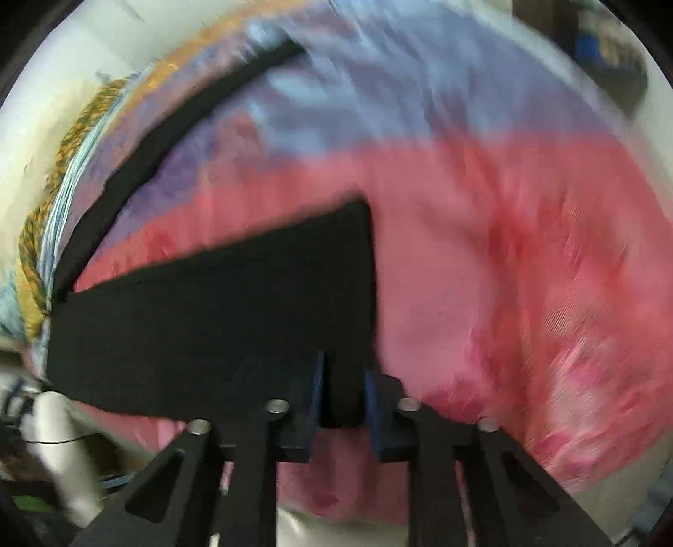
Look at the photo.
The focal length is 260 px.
distance camera to the point at (448, 373):
11.2 cm
the point at (233, 402) distance from viewpoint:
13.9 cm
the point at (190, 137) or the point at (271, 360) in front:
the point at (271, 360)
the point at (253, 293) depth:
15.8 cm
depth of the point at (294, 207):
16.9 cm
lens-to-point at (402, 270) distance:
13.5 cm
